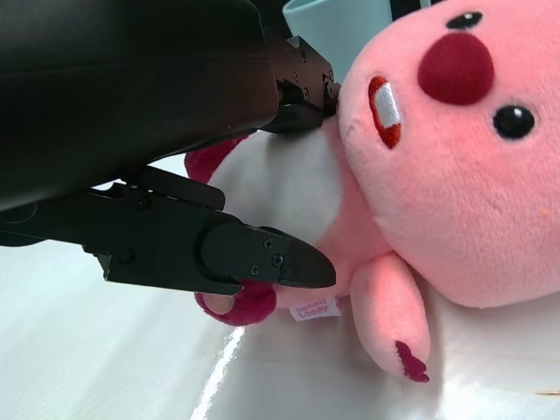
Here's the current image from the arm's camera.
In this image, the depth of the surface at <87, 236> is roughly 0.07 meters.
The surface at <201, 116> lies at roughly 0.07 meters from the camera.
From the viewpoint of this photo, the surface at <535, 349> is 0.13 meters away.
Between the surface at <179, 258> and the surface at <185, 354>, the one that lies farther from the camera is the surface at <185, 354>.
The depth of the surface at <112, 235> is 0.08 meters.
